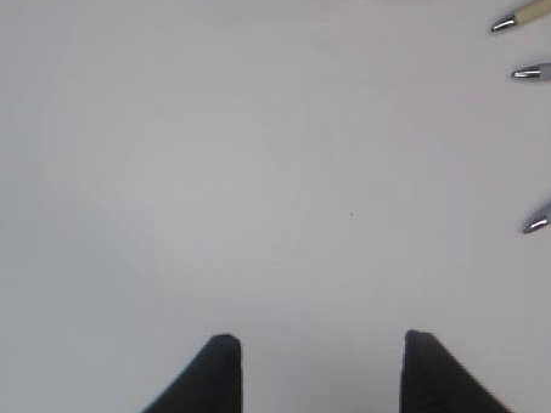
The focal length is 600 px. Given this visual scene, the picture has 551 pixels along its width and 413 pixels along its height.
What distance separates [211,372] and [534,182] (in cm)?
34.1

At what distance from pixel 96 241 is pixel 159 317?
2.52 inches

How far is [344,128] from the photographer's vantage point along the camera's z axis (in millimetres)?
396

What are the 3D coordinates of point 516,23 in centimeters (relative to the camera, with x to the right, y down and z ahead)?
(16.0, -12.2, 39.4)

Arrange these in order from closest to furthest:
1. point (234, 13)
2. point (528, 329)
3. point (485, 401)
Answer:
point (485, 401), point (528, 329), point (234, 13)

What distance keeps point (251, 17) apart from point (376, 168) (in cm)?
13.2

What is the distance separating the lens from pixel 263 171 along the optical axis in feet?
1.292

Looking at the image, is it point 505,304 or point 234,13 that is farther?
point 234,13

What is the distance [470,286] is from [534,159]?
95mm

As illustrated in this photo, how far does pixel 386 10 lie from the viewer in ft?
1.331

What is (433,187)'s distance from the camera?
1.273ft

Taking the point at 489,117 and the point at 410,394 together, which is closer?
the point at 410,394

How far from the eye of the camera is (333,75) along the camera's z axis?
401 millimetres

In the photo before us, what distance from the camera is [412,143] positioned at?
393 millimetres

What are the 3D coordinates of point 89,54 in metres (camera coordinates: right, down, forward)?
(-0.122, -0.101, 0.408)

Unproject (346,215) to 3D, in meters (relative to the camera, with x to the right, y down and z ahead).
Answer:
(0.046, 0.006, 0.388)

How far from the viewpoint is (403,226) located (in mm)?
386

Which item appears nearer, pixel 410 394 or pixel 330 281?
pixel 410 394

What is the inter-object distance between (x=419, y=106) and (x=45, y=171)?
0.812 ft

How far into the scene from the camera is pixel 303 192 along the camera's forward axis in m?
0.391

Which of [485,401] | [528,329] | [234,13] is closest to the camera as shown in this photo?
[485,401]

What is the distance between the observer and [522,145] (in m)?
0.390

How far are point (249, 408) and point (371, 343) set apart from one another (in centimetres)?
8.6
